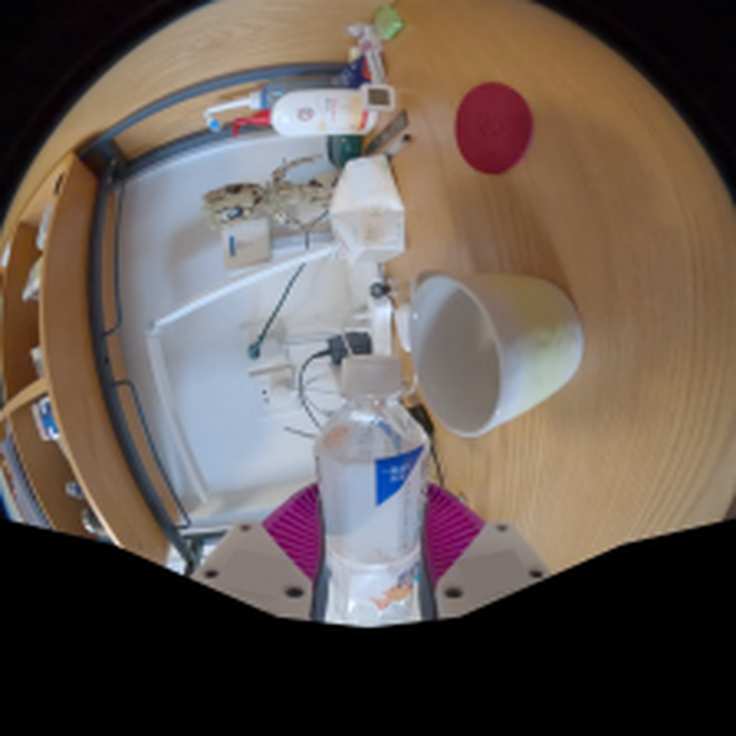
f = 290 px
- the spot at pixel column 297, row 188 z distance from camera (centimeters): 36
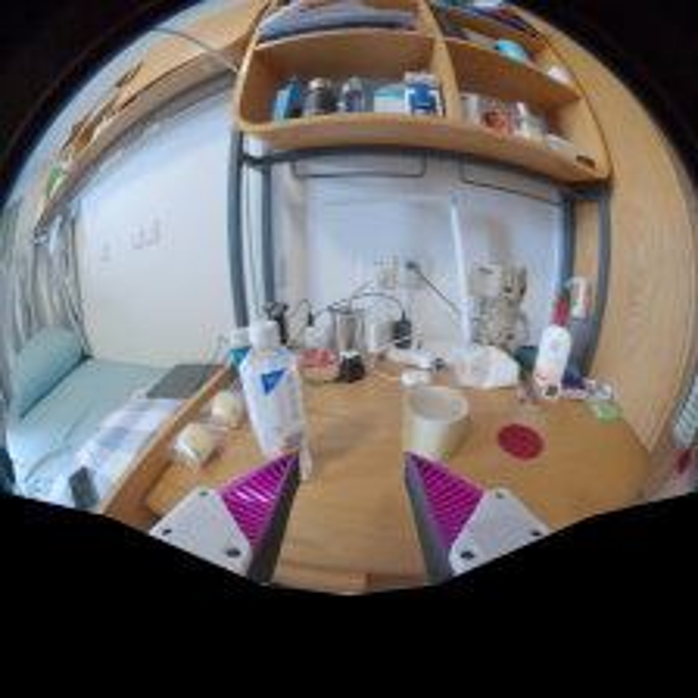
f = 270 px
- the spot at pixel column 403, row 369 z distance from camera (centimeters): 65
